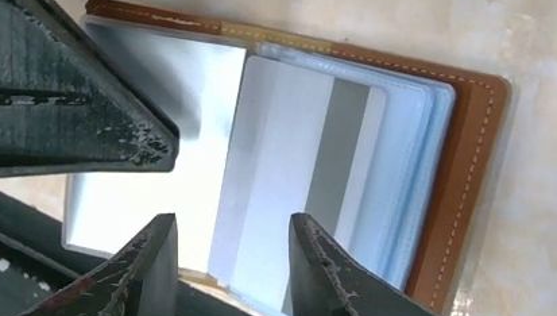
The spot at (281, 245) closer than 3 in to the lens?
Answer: no
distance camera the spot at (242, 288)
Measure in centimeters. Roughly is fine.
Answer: About 22 cm from the camera.
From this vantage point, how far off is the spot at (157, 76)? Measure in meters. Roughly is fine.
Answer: About 0.21 m.
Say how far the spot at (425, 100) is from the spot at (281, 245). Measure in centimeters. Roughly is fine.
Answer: 7 cm
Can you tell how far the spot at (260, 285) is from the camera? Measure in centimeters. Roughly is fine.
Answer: Maybe 22 cm.
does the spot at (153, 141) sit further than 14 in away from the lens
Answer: no
